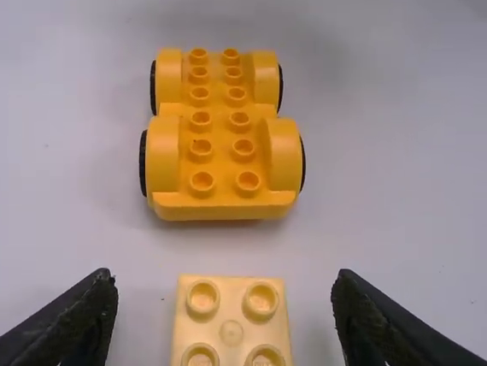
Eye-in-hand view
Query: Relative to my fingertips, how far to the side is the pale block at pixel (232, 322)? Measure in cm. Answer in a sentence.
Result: It's 0.3 centimeters to the right.
